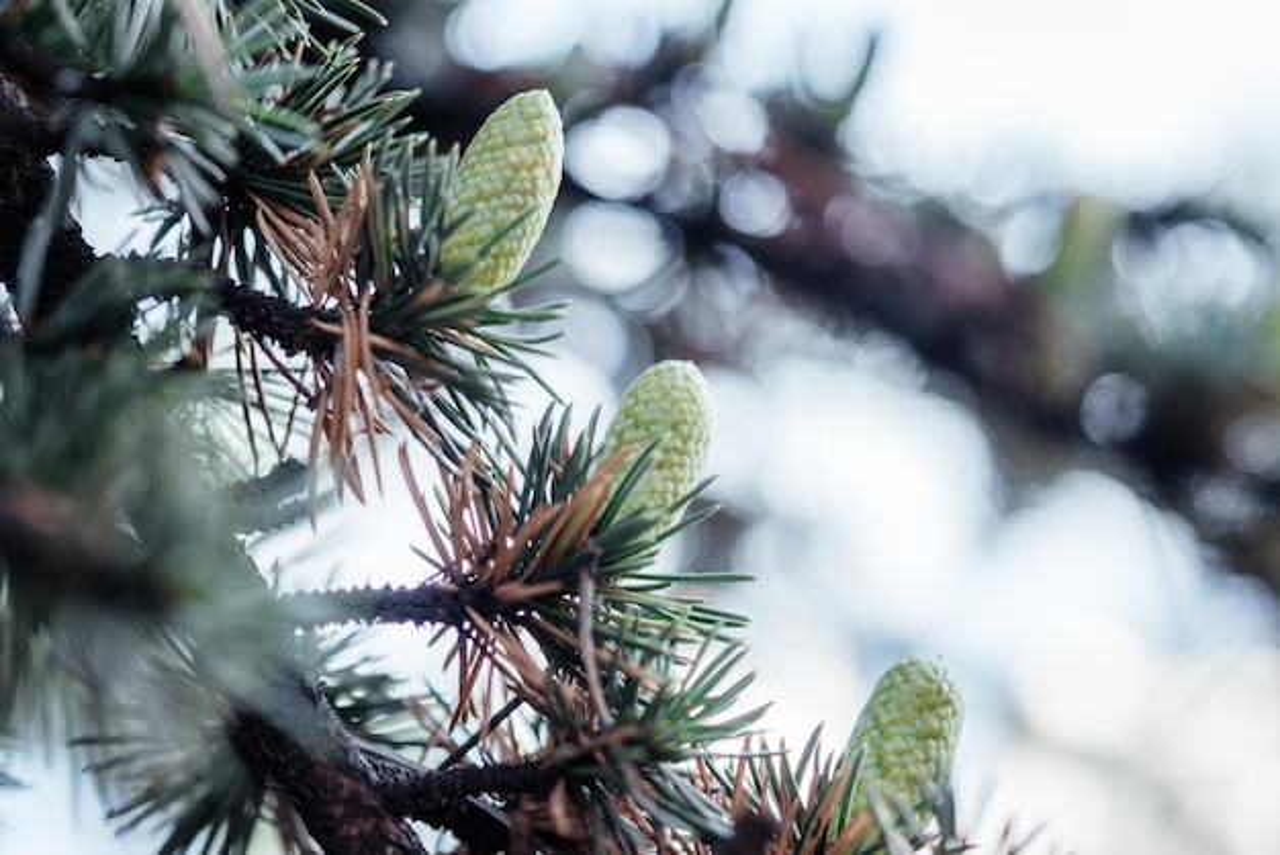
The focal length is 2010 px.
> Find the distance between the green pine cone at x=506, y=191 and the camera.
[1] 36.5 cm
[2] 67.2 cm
1
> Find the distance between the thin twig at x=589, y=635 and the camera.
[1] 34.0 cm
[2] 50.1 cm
1
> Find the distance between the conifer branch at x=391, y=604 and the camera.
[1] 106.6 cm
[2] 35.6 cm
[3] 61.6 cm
2
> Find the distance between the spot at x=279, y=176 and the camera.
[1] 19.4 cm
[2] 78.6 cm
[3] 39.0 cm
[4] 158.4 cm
3
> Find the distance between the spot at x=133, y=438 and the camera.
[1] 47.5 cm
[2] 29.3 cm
2
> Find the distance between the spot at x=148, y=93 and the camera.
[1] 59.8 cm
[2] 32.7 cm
2
